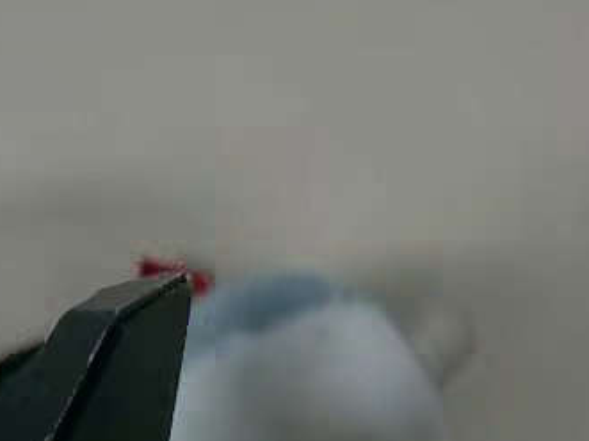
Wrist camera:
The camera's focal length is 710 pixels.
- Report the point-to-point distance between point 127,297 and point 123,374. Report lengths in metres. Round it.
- 0.01 metres.
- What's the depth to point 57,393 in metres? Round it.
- 0.07 metres.
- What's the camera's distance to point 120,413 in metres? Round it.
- 0.07 metres.
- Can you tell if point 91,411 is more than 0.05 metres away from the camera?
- Yes.
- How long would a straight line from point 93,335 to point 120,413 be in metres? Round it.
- 0.01 metres.
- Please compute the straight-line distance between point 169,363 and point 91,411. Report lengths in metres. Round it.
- 0.03 metres.
